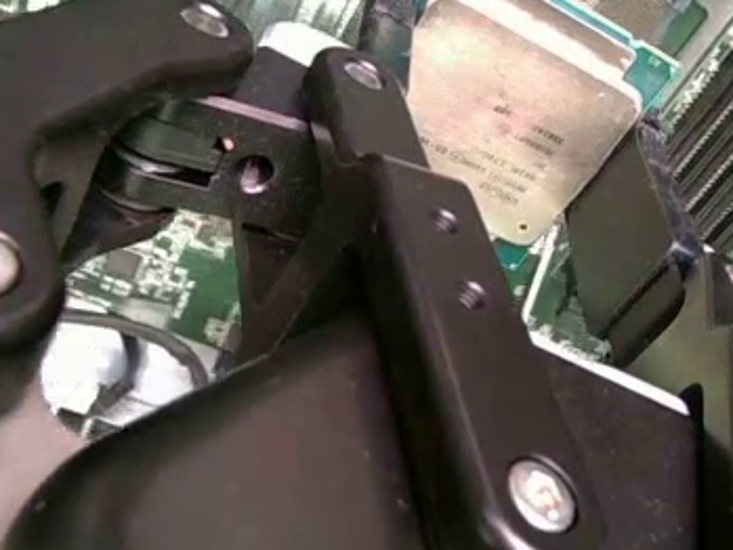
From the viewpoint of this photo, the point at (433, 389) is 7.1 centimeters away.
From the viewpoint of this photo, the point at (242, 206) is 11.2 centimeters away.
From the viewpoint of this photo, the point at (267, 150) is 10.9 centimeters away.
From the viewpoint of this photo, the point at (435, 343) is 7.4 centimeters away.
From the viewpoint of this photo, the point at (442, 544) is 6.5 centimeters away.
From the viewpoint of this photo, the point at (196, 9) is 10.9 centimeters away.
